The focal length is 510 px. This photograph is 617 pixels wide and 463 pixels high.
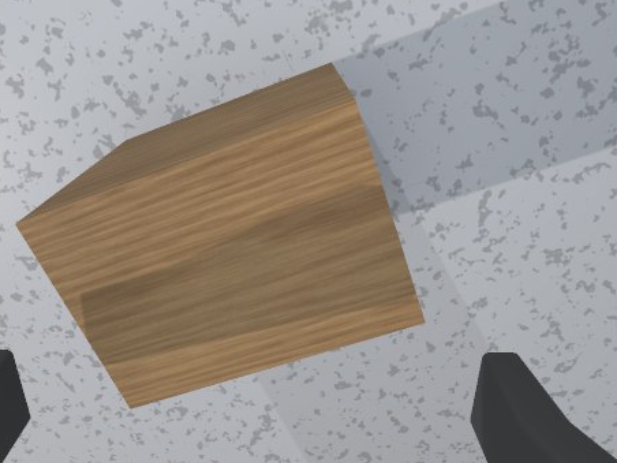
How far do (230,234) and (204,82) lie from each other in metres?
0.082

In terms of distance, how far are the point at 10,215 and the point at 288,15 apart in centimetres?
12.7

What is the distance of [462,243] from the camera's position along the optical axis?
7.78 inches

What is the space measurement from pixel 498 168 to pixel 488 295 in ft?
0.174

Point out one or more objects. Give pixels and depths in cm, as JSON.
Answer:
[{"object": "block", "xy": [228, 242], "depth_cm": 11.0}]

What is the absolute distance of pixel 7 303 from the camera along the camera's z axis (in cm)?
20.5

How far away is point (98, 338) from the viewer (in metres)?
0.120

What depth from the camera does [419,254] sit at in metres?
0.199

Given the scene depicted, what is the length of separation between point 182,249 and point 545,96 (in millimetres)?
136

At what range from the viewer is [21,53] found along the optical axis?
166mm

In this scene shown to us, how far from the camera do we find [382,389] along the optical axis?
0.225 metres

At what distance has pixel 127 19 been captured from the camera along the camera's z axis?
163 millimetres

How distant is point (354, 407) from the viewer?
22.9cm

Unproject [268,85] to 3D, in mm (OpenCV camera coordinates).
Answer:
(-14, -50, 172)

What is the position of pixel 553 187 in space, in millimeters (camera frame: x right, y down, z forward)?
(90, -16, 189)
